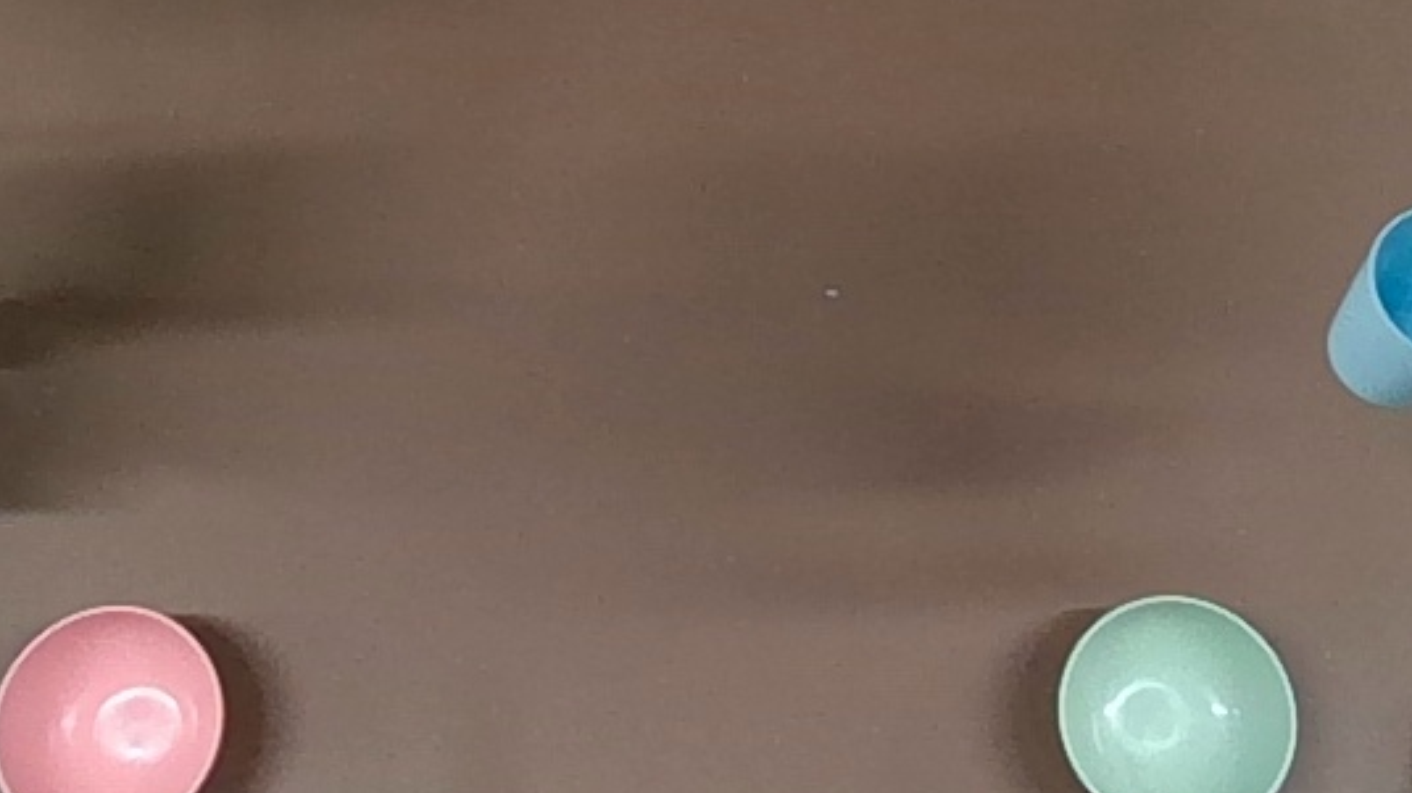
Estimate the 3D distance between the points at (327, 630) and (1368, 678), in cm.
62.5
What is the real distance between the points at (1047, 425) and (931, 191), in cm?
17.4
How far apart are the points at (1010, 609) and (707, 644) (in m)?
0.184
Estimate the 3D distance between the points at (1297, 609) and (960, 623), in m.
0.203
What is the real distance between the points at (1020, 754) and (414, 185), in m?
0.530
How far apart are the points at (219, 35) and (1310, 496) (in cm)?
78.4
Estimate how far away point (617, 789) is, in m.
1.022
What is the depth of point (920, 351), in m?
1.108
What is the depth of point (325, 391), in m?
1.111
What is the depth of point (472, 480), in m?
1.089
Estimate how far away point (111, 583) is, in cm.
106.9
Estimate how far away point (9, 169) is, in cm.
117.0
